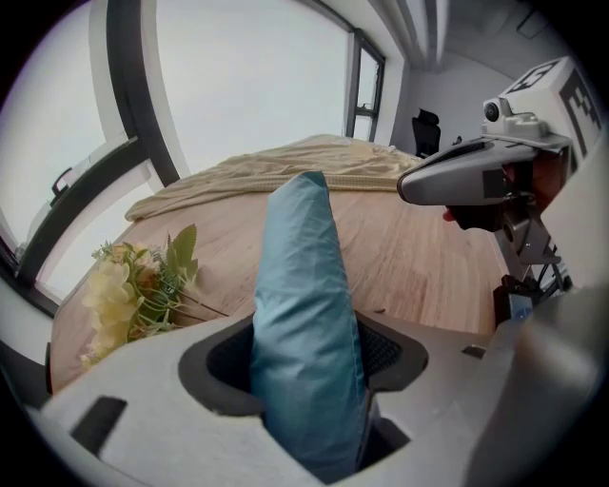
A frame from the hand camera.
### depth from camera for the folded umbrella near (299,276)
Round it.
3 inches

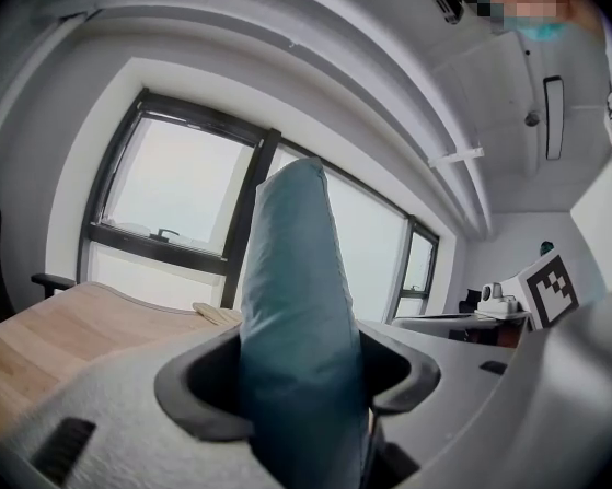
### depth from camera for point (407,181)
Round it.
47 inches

